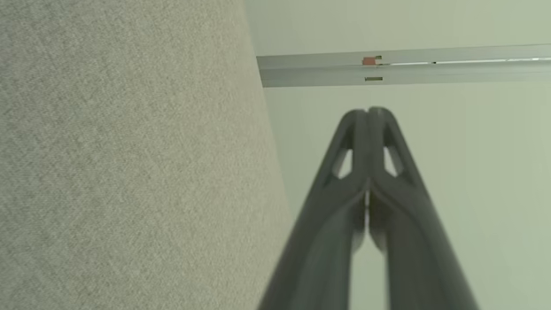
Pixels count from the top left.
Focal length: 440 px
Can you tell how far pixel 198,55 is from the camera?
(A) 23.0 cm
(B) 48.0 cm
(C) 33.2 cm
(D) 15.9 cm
(C)
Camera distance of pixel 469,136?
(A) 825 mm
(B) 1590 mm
(A)
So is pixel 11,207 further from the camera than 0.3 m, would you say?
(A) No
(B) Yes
(A)
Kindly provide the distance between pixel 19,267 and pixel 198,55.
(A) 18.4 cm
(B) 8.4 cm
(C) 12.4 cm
(A)
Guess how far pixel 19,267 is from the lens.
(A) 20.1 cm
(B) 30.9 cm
(A)
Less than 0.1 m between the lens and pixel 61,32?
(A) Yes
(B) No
(B)
